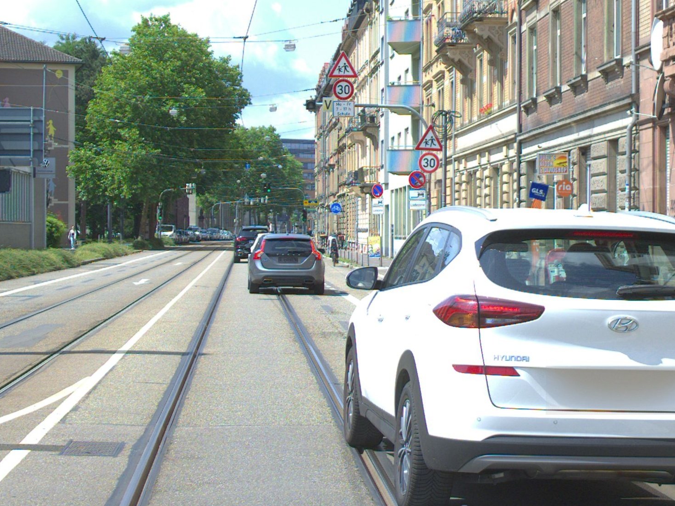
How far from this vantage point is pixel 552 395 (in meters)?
7.16

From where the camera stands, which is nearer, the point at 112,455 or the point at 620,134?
the point at 112,455

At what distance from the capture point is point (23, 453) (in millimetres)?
10431

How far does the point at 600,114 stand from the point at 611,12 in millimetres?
2173

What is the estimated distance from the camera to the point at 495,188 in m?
50.3

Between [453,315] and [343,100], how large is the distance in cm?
3584

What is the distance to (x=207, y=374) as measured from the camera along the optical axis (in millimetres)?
16424

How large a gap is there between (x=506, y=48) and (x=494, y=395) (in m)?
40.9

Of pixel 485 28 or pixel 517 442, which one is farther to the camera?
pixel 485 28

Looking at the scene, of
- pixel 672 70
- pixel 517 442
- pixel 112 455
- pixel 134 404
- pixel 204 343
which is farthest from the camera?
pixel 672 70

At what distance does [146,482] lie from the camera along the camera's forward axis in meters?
9.39

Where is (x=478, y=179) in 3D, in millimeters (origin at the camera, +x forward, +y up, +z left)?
(53705, 2510, -4807)

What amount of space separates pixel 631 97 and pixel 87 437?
73.4 ft

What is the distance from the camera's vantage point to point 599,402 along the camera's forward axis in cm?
715

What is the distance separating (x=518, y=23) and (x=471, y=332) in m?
38.9

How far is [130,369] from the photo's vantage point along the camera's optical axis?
16634mm

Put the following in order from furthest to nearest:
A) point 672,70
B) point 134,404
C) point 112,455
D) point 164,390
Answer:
point 672,70 → point 164,390 → point 134,404 → point 112,455

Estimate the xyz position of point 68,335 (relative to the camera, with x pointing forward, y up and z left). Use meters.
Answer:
(21.49, -1.11, 3.67)

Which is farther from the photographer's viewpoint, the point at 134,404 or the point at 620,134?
the point at 620,134

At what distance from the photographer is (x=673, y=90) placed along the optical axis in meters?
27.2

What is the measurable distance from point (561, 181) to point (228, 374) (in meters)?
24.1

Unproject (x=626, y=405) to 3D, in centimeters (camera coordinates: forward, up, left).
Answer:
(726, -70, -134)

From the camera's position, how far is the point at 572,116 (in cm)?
3778
